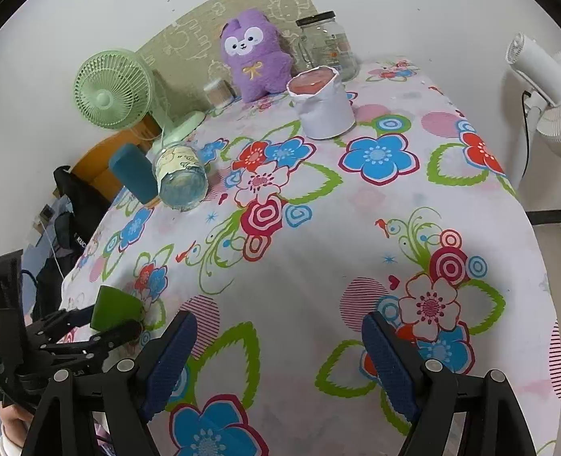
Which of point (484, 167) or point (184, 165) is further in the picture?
point (184, 165)

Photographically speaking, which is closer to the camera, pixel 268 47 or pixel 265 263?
pixel 265 263

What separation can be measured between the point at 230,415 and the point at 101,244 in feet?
1.404

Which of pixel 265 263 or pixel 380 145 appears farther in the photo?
pixel 380 145

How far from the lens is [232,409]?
129 mm

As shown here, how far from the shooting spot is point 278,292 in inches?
6.91

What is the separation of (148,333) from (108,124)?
20.01 inches

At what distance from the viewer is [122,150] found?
1.013 feet

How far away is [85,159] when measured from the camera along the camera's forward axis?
0.771 metres

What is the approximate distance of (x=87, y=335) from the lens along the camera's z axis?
0.245 m

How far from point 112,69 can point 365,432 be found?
0.640m

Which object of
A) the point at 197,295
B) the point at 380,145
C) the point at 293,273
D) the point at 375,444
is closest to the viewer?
the point at 375,444

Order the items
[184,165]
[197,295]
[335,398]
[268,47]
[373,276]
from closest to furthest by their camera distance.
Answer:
1. [335,398]
2. [373,276]
3. [197,295]
4. [184,165]
5. [268,47]

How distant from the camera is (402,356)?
73 millimetres

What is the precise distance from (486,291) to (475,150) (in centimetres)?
15.1

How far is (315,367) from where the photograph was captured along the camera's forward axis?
13.1cm

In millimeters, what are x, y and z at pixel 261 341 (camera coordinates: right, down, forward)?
(-13, 77, 156)

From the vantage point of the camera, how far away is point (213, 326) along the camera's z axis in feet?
0.586

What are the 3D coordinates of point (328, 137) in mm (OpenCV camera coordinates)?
(55, -106, 272)

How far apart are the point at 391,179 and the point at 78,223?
3.703 ft

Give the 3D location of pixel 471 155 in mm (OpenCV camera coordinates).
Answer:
(182, -74, 179)

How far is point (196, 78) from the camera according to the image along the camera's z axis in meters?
0.553

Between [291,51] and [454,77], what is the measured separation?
402mm
